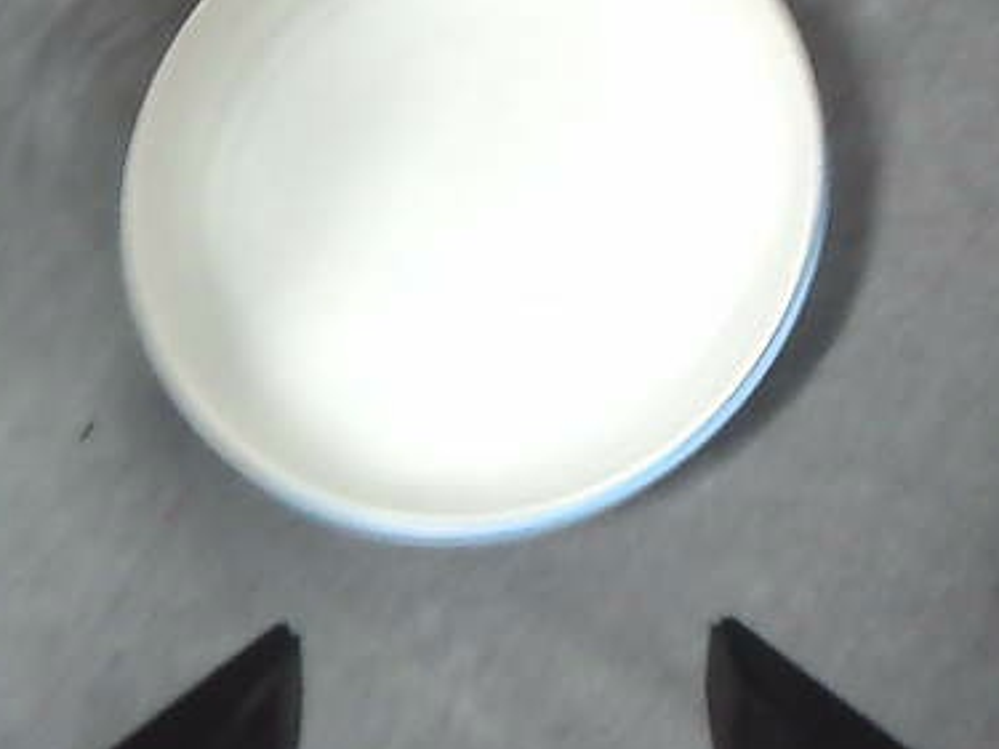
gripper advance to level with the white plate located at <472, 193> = 10.2 inches
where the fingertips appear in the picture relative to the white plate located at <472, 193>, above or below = below
